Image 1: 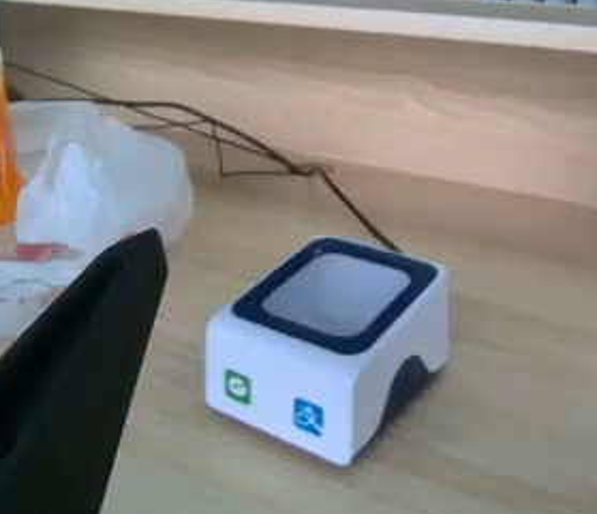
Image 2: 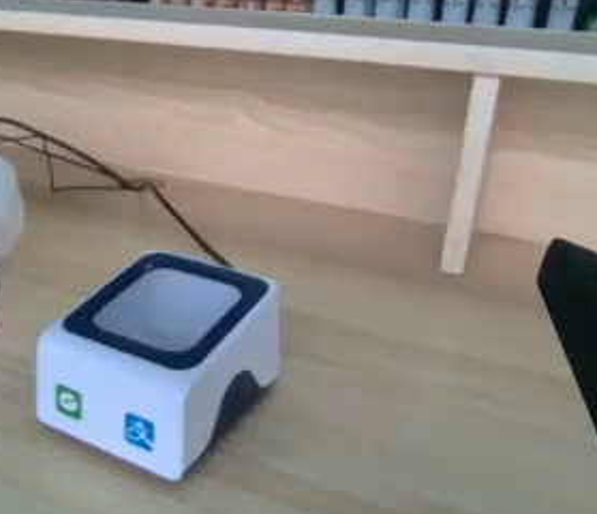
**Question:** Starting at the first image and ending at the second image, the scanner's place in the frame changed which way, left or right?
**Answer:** Left.

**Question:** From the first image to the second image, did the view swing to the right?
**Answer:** Yes.

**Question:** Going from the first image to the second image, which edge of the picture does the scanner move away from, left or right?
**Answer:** Right.

